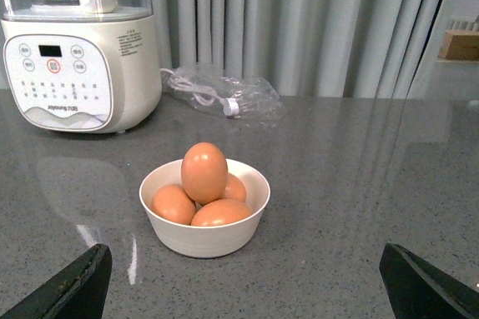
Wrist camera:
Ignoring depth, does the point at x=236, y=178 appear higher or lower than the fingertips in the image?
higher
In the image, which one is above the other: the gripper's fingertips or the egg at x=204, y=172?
the egg at x=204, y=172
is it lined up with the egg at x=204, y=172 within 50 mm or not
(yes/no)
no
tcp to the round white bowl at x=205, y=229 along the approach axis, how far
128 mm
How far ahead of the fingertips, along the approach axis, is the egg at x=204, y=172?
171 mm
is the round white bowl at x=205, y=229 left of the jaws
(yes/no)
yes
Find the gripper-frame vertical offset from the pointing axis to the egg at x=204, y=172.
67 mm down
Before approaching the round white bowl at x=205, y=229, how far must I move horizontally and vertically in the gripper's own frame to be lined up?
14 mm left, 93 mm down
